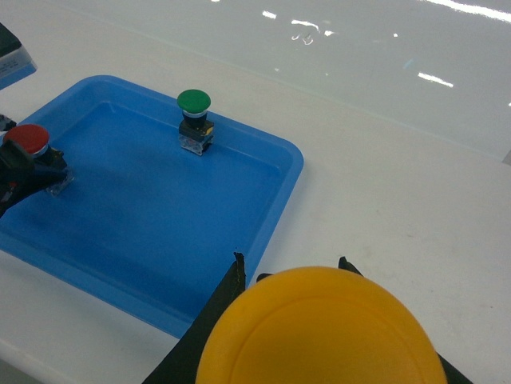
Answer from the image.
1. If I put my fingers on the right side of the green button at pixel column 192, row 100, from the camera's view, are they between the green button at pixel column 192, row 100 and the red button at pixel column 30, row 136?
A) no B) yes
A)
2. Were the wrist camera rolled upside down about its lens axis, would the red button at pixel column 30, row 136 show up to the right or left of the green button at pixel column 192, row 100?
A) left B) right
B)
